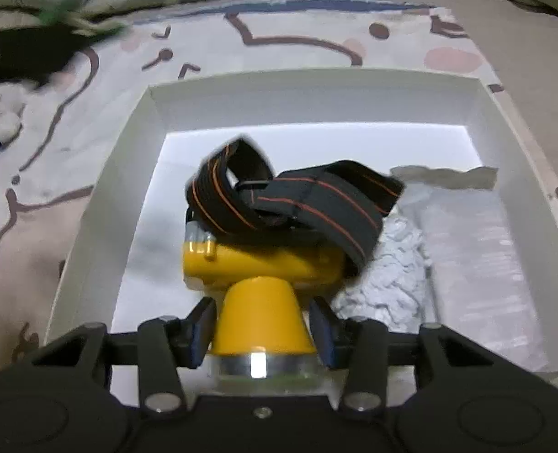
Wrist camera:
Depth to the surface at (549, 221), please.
15.1 centimetres
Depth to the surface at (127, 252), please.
21.6 centimetres
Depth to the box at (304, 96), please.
25.0 centimetres
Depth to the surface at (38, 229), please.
23.6 centimetres
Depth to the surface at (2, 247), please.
22.9 centimetres
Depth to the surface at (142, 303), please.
19.6 centimetres
